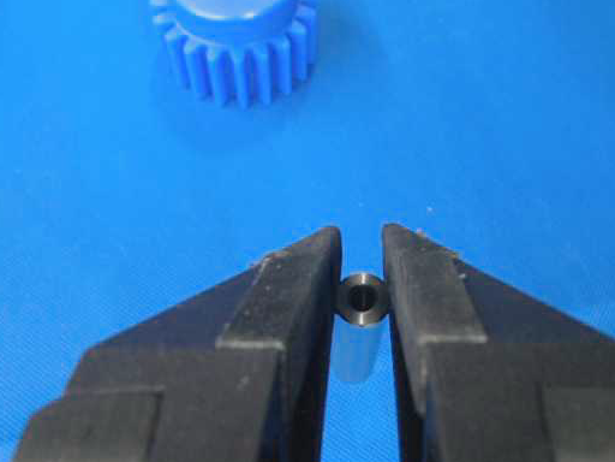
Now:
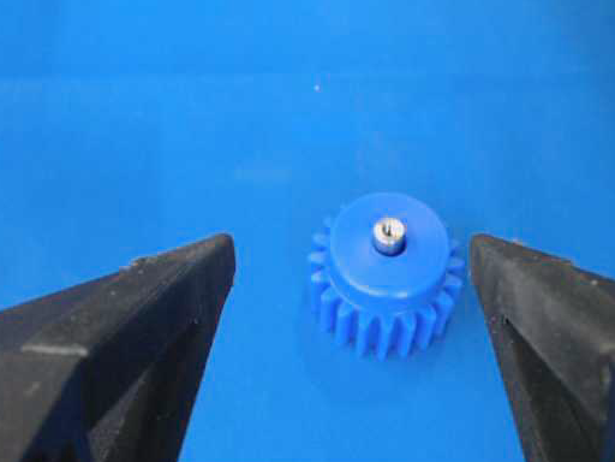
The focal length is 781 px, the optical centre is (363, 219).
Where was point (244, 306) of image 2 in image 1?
[95, 71]
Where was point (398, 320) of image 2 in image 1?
[250, 52]
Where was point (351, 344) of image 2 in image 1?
[210, 95]
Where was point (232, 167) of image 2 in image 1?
out of view
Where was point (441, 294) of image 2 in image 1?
[294, 23]
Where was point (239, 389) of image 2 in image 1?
[94, 147]
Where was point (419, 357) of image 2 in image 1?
[283, 103]
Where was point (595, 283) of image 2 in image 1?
on the gripper
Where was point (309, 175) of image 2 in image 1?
out of view
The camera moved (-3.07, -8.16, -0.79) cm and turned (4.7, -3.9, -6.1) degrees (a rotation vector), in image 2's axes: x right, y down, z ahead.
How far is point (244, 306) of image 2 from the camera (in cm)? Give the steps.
In image 1: (95, 71)
Lens distortion: small
Without the rotation = (95, 71) rotated by (-4.7, 3.9, 6.1) degrees = (169, 115)
Shift in y = 115 − 306 = -191 px
Pixels from centre = 115 − 219 = -104 px
Depth = (focal length × move down − pixels from centre × move ahead) / shift = (781 × (-8.16) − (-104) × (-0.79)) / (-191) = (-6372.96 − 82.16) / (-191) = -6455.12 / (-191) = 33.8 cm
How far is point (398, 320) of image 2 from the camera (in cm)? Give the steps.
In image 1: (250, 52)
Lens distortion: small
Without the rotation = (250, 52) rotated by (-4.7, 3.9, 6.1) degrees = (320, 111)
Shift in y = 111 − 320 = -209 px
Pixels from centre = 111 − 219 = -108 px
Depth = (focal length × move down − pixels from centre × move ahead) / shift = (781 × (-8.16) − (-108) × (-0.79)) / (-209) = (-6372.96 − 85.32) / (-209) = -6458.28 / (-209) = 30.9 cm
